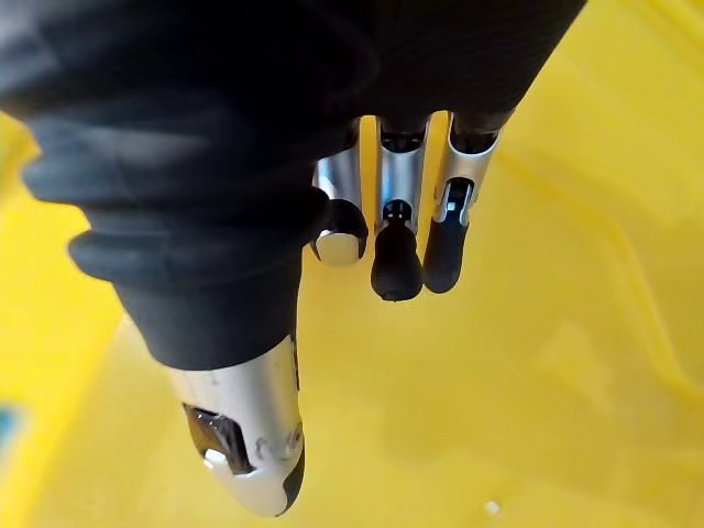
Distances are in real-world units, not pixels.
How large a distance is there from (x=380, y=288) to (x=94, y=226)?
80 mm

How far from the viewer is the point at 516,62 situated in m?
0.063

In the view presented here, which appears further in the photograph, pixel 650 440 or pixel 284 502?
pixel 650 440

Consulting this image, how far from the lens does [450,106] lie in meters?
0.074

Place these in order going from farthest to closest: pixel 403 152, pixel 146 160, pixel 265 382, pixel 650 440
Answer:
pixel 650 440
pixel 403 152
pixel 265 382
pixel 146 160

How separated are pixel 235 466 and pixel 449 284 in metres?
0.093

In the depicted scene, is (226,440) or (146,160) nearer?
(146,160)

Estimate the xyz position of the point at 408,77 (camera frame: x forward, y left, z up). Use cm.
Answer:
(6.3, -1.2, 3.8)

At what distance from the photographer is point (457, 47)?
5.8 cm

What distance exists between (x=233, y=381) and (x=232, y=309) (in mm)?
15

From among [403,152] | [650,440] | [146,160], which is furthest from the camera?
[650,440]

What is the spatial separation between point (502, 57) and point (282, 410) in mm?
80

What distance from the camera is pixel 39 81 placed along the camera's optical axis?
38mm

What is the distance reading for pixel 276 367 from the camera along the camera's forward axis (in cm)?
6.2

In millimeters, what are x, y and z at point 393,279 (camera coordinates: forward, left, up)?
(110, -17, -1)

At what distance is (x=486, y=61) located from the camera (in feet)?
0.203

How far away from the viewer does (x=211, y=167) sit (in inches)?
1.70

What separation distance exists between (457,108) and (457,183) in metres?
0.045

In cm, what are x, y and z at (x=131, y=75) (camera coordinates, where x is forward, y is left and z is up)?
(3.7, 2.4, 2.3)

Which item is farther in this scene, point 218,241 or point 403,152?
point 403,152

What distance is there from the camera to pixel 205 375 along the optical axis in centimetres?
5.8

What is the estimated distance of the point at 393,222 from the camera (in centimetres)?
12.2

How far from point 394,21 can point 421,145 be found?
0.067 meters
